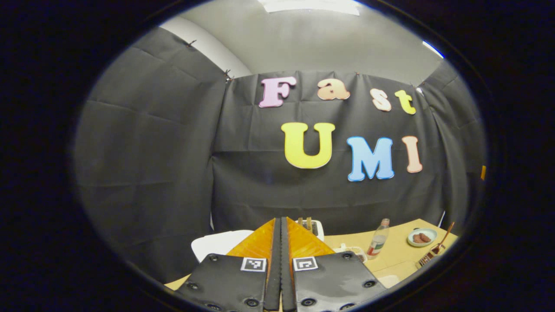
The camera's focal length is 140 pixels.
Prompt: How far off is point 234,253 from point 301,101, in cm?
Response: 104.2 centimeters.

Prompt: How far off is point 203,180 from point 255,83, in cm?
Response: 103.6 centimeters.

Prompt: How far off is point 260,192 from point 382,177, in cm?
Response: 79.0 centimeters.

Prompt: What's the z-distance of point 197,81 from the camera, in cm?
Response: 77.8 centimeters.

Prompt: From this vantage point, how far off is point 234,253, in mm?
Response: 75 millimeters.

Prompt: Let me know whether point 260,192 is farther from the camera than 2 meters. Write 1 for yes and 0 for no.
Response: 0

